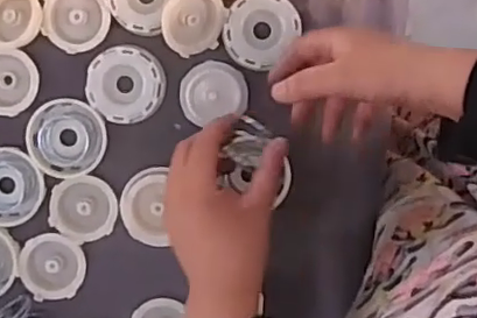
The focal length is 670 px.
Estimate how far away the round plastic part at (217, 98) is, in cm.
52.7
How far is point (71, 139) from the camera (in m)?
0.526
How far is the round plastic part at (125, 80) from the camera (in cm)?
52.4
